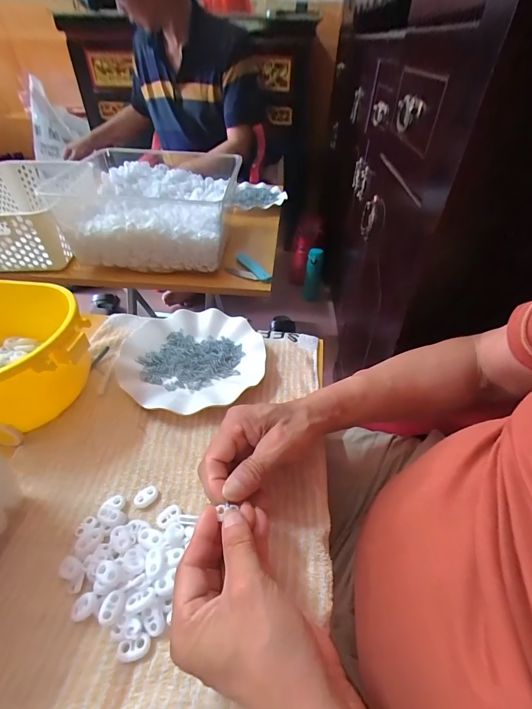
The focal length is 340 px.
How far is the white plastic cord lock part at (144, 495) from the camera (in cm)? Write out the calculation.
Edge pixels: (133, 505), (157, 490)
Physical size across the view ≈ 2.7 cm
Size in the image = √((157 − 133)² + (505 − 490)²) = 28 px
Distance = focal length × physical size ÷ size in the image = 340 × 2.7 ÷ 28 = 32.8 cm
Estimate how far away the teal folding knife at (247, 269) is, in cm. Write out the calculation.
Edge pixels: (235, 258), (271, 281)
Physical size across the view ≈ 8.0 cm
Size in the image = √((271 − 235)² + (281 − 258)²) = 43 px
Distance = focal length × physical size ÷ size in the image = 340 × 8.0 ÷ 43 = 63.3 cm
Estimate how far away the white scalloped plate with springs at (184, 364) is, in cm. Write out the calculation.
Edge pixels: (115, 362), (265, 361)
Physical size across the view ≈ 20.0 cm
Size in the image = √((265 − 115)² + (362 − 361)²) = 150 px
Distance = focal length × physical size ÷ size in the image = 340 × 20.0 ÷ 150 = 45.3 cm
